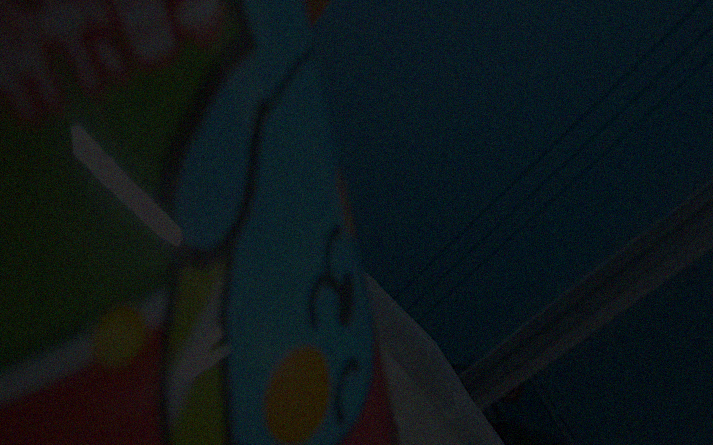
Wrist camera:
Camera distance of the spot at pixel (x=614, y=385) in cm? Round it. Roughly 84 cm.
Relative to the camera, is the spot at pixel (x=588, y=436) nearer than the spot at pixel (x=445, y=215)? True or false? False.
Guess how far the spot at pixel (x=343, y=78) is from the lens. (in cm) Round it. Roughly 50 cm.
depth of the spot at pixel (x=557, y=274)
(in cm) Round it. Roughly 84 cm.
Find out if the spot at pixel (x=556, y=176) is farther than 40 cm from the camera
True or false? True.
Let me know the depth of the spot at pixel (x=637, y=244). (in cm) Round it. Roughly 83 cm.
